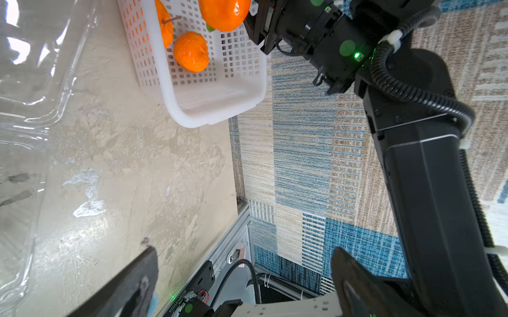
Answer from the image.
**Question:** Determine whether the white perforated basket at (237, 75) or the orange at (225, 13) is closer to the gripper's fingertip.
**Answer:** orange

